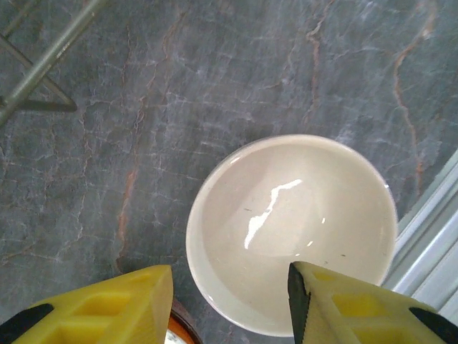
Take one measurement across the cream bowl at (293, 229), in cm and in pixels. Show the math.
Real size ~ 11.3 cm
Opposite edges: (195, 283), (380, 175)
Size in pixels = sqrt((380 - 195)**2 + (283 - 175)**2) = 214 px
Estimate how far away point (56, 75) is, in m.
0.187
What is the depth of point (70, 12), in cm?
18.1
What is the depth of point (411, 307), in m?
0.062
